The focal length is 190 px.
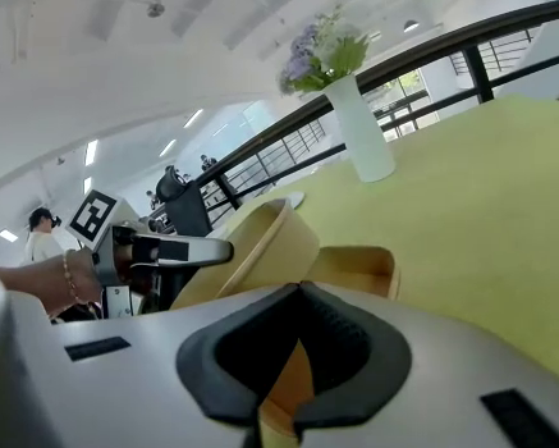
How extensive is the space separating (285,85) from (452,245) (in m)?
0.404

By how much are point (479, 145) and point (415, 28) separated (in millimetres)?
6216

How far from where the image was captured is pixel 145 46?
203.1 cm

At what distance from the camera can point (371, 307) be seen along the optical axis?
0.080 m

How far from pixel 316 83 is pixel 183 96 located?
352.5cm

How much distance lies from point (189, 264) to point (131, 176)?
5.099 metres

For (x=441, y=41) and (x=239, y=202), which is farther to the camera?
(x=239, y=202)

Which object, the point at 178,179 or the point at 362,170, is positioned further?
the point at 178,179

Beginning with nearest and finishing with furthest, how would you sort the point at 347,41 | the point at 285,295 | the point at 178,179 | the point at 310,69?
the point at 285,295 < the point at 347,41 < the point at 310,69 < the point at 178,179

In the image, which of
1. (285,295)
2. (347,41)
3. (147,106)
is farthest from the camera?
(147,106)

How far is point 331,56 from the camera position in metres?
0.251

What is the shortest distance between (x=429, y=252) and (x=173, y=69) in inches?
160.60

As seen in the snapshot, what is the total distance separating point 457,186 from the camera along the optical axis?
0.732 ft

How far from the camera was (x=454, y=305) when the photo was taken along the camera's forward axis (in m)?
0.131

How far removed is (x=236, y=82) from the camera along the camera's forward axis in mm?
3586

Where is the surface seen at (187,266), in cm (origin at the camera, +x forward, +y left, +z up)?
(19.5, 9.4, -4.6)

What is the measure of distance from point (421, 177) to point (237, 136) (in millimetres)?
5388

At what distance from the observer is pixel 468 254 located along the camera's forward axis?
5.95 inches

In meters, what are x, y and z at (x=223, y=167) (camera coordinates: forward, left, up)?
(1.058, 0.327, 0.316)

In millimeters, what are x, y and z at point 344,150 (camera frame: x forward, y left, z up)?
(775, -288, 321)

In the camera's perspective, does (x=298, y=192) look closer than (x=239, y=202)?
Yes

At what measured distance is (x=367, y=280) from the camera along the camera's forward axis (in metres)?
0.209

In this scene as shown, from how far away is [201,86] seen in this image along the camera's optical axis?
9.772 ft
